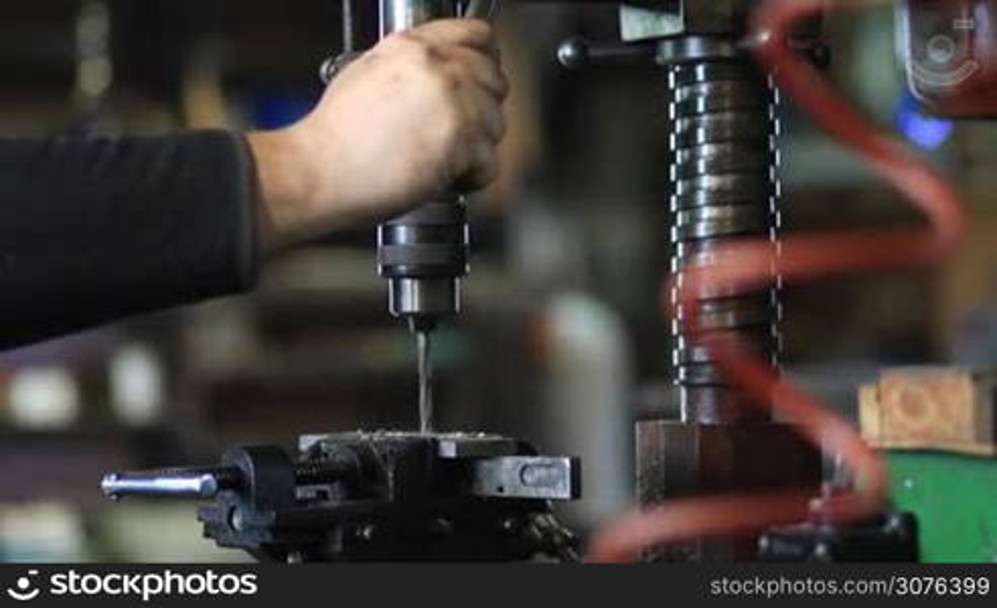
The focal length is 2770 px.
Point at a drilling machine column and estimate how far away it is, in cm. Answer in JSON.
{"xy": [724, 215], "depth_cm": 171.0}
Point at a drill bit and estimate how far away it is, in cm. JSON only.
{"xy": [426, 382], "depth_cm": 172.9}
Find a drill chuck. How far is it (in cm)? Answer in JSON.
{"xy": [426, 262], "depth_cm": 169.5}
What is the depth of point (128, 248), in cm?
153.0
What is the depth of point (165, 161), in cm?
154.5
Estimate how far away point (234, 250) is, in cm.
154.0
